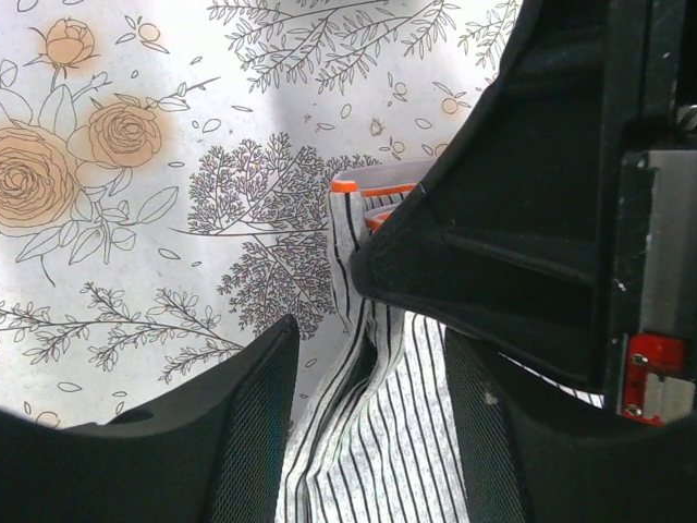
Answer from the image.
Assess if the surface at [133, 376] is at a larger distance from the camera than the surface at [662, 363]. Answer in JSON.
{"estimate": true}
What distance separates the surface at [256, 462] from the camera? Measure in centimetres. Roughly is fine. Answer in JSON.
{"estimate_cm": 9}
Assess if the surface at [693, 333] is at a larger distance from the camera than the surface at [123, 347]. Answer in JSON.
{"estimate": false}
How far away does the surface at [49, 46] sit from the point where this was shot? Measure in centimetres. Roughly is fine. Answer in JSON.
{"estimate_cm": 19}
Camera distance of the surface at [41, 74]? Measure in centimetres. Roughly is fine. Answer in JSON.
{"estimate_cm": 19}
